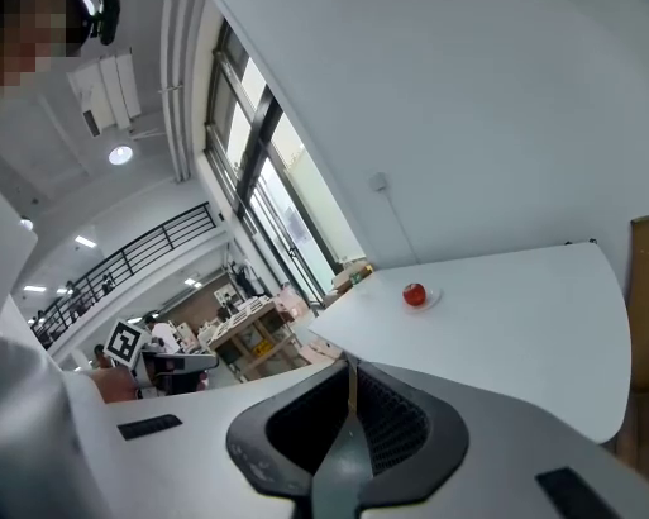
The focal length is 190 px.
From where the picture was taken, the surface at (234,243) is about 4.27 m away.
Comparing the surface at (380,214) and the surface at (375,258), the smaller distance from the camera belongs to the surface at (380,214).
The z-distance from the camera to the surface at (291,241) is 2.60 m.
The distance from the camera to the surface at (410,433) is 0.05 m.
From the lens, the surface at (386,190) is about 0.94 m away.
In this image, the depth of the surface at (302,210) is roughly 2.06 m.
